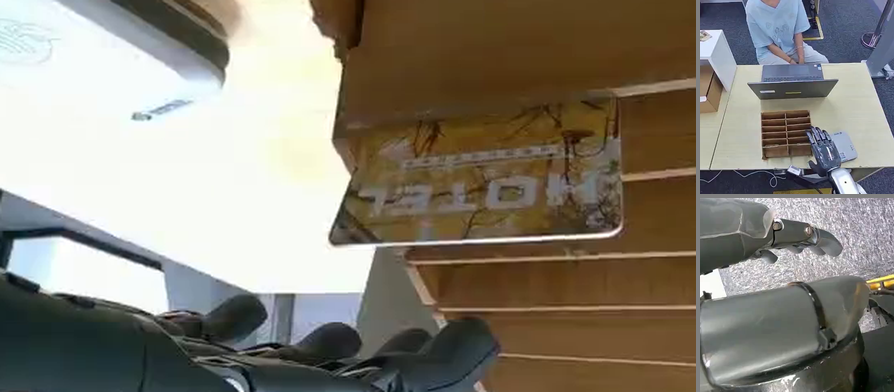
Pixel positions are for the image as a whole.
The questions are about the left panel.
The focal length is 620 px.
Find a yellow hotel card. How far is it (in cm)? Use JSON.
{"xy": [482, 173], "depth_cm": 12.1}
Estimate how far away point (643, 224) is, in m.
0.16
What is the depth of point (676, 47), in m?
0.12
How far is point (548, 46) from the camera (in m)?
0.13
